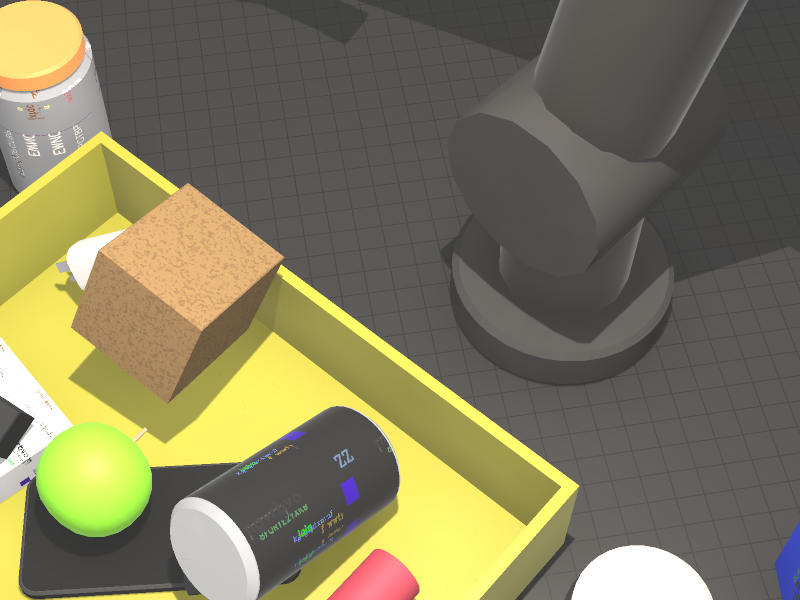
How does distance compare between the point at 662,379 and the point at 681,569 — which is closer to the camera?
the point at 681,569

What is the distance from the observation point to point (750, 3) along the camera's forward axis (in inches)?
42.24

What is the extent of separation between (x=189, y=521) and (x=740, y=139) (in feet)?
1.64

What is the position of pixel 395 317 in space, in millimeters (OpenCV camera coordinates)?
(-3, 11, 905)

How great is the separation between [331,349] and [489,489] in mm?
127

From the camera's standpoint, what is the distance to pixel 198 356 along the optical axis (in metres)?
0.78

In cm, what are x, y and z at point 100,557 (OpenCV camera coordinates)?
(-17.1, 14.7, 79.6)

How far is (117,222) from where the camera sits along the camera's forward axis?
94.1cm

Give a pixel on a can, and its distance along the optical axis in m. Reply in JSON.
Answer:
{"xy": [284, 505], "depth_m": 0.730}

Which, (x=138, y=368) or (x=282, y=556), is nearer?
(x=282, y=556)

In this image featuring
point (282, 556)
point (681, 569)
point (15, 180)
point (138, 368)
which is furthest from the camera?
point (15, 180)

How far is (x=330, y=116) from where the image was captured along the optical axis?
100.1 centimetres

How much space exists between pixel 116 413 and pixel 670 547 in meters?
0.34

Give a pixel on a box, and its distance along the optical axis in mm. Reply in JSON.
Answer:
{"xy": [175, 291], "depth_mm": 757}

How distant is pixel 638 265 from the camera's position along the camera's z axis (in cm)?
88.9

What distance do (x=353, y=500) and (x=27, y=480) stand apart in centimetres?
20.5

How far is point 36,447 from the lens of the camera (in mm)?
814

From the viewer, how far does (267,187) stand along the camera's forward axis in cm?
96.4

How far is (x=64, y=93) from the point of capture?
864 mm
